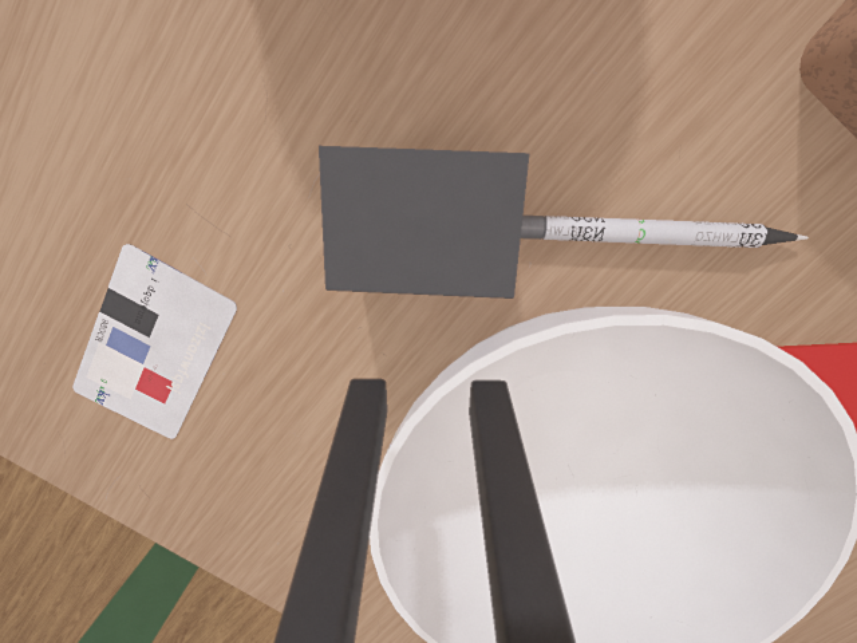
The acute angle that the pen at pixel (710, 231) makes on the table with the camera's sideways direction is 2 deg.
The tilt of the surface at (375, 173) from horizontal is 0 deg.
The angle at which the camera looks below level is 70 deg.
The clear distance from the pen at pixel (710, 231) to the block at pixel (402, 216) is 0.6 centimetres.
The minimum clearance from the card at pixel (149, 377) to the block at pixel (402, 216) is 6.0 centimetres.
